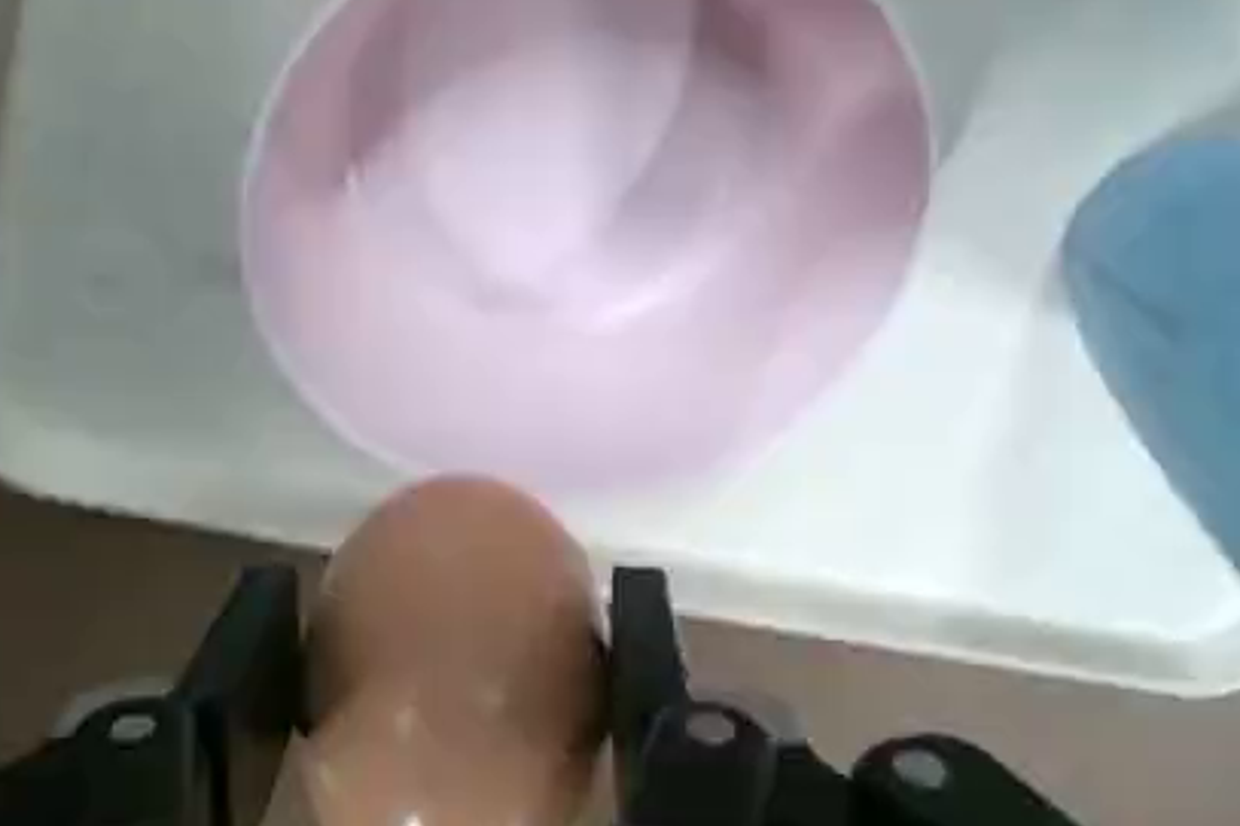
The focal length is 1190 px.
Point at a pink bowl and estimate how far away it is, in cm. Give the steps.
Position in the image: (589, 181)
Opposite edges: (267, 115), (908, 262)
Apparent size = sqrt((908 - 267)**2 + (262 - 115)**2) = 658 px
Actual size ~ 13.4 cm
Depth = focal length * actual size / apparent size = 1190 * 13.4 / 658 = 24.2 cm
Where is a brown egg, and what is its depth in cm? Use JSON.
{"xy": [446, 675], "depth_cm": 13.7}
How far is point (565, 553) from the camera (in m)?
0.154
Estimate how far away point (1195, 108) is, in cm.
25.7
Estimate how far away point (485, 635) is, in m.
0.140
